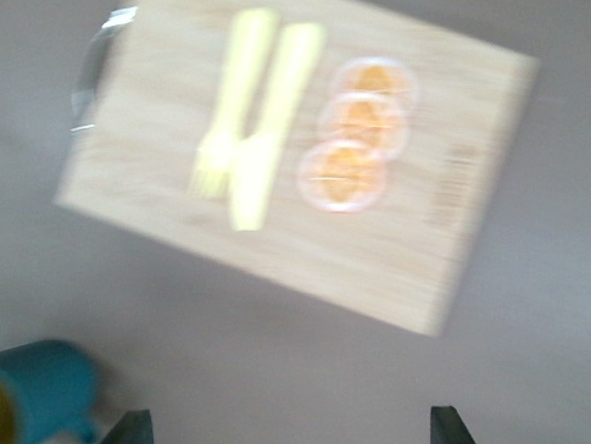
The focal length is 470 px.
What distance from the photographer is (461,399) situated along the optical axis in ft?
1.239

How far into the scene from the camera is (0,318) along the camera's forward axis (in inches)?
16.52

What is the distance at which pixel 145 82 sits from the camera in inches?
15.84

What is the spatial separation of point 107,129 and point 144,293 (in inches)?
5.51

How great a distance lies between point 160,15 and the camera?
0.406 meters

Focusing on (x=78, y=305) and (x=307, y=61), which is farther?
(x=78, y=305)

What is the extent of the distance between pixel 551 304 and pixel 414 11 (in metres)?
0.270

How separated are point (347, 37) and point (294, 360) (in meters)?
0.270

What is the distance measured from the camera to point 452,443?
0.119m

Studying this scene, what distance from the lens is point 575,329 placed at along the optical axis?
1.214 feet

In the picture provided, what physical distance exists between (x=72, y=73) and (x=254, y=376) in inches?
11.93

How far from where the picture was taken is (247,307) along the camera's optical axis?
40.0cm

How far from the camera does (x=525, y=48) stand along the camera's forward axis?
387mm

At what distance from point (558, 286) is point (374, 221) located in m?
0.163

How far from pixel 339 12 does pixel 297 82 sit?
68 millimetres

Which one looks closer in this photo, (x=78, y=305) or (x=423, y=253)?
(x=423, y=253)

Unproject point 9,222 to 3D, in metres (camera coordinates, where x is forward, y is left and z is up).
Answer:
(0.422, 0.248, -0.001)

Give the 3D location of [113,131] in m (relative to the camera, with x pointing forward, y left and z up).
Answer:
(0.403, 0.150, 0.075)

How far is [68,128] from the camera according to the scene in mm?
419

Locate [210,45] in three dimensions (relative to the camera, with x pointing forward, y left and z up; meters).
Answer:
(0.397, 0.069, 0.144)
